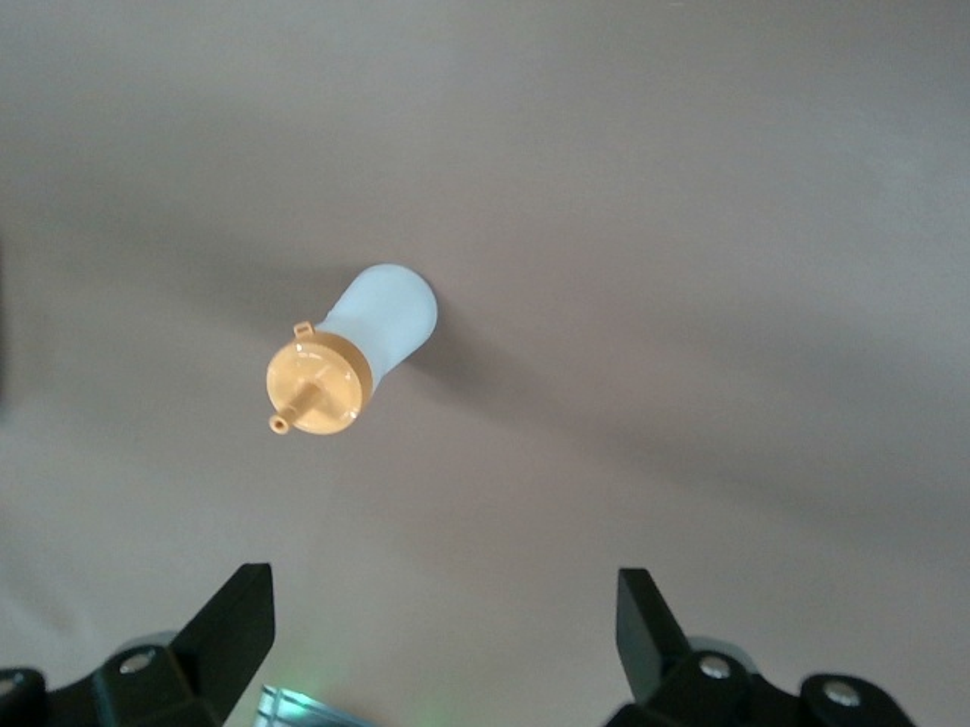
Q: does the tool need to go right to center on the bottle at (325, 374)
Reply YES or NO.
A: NO
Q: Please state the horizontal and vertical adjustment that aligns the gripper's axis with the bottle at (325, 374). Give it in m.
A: It's 0.072 meters left and 0.039 meters up.
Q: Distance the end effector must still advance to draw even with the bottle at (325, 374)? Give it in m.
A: Something like 0.146 meters.
